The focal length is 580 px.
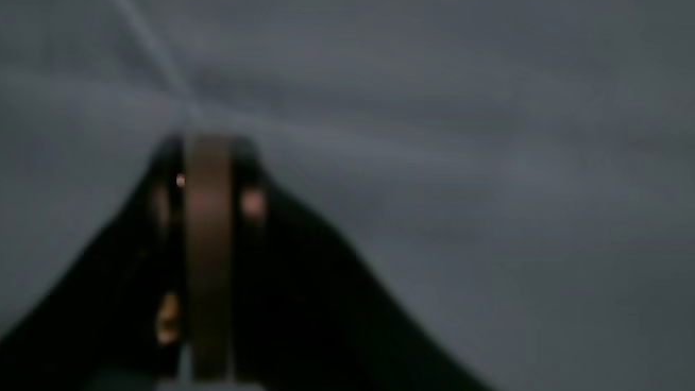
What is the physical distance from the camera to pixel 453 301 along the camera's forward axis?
19.4cm

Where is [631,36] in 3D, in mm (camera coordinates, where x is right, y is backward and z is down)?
(85, -203, -49)

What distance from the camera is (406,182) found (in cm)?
19.6

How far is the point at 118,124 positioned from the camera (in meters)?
0.193

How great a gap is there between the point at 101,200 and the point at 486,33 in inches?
5.47

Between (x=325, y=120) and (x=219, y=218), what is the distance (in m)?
0.110

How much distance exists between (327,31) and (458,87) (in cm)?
4.6

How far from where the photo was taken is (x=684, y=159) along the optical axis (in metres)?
0.201

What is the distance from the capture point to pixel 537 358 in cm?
19.4

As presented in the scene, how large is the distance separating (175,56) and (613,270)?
0.155 metres

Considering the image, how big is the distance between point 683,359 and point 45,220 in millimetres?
208

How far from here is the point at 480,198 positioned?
0.197m

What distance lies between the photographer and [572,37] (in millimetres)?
202

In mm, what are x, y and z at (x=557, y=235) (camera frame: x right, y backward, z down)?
(62, -197, 12)

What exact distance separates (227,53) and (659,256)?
0.149 metres

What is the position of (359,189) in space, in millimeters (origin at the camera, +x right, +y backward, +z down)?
(3, -196, -2)

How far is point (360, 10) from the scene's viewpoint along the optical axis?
0.201 m

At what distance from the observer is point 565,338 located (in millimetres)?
195
